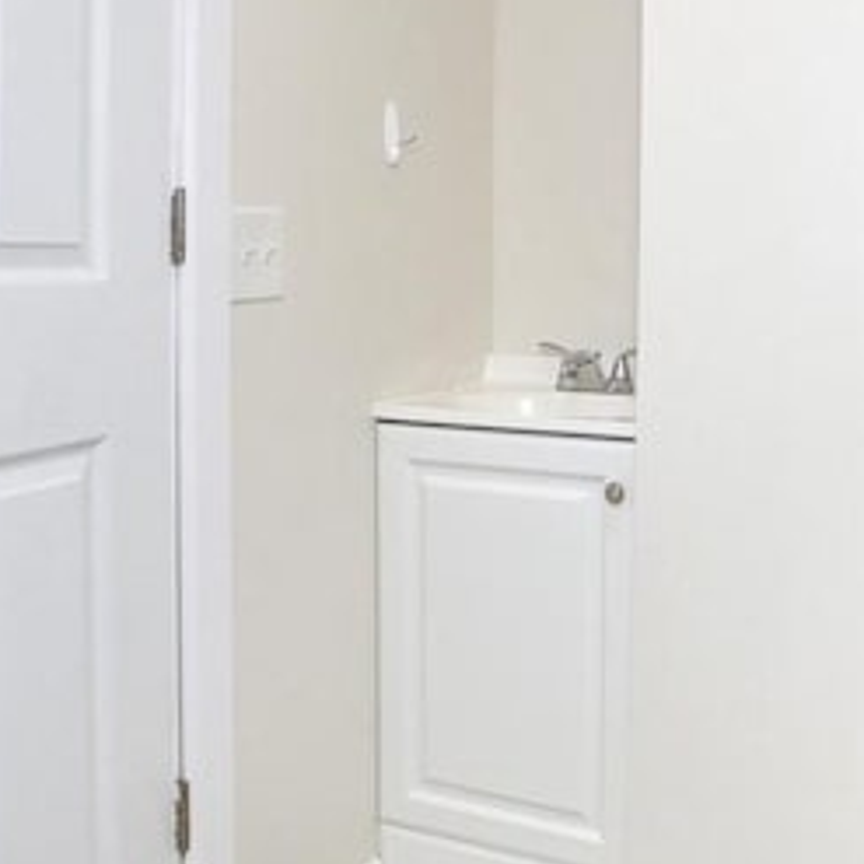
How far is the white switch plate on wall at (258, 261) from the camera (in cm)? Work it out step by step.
Endpoints: (258, 206), (258, 302)
Real size ~ 14.8 cm
Size in the image = 302 - 206 = 96 px
Focal length ~ 1110 px
Distance = focal length * real size / size in the image = 1110 * 14.8 / 96 = 171.1 cm
